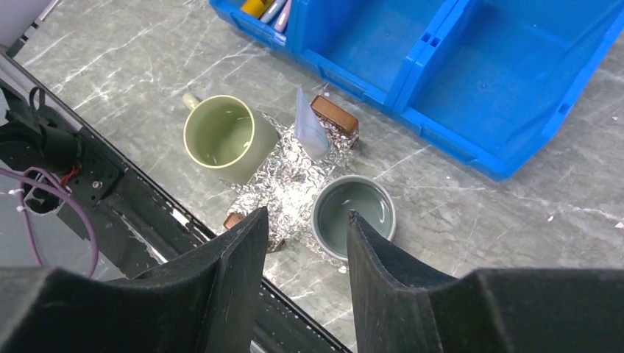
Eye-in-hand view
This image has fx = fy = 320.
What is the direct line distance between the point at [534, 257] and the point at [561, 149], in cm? roughly 14.1 cm
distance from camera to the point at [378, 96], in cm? roughly 39.2 cm
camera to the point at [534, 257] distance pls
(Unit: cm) roughly 38.4 cm
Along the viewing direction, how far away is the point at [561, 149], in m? roughly 0.401 m
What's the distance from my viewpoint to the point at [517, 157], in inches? roughly 13.1 in
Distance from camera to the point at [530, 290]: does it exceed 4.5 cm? nope
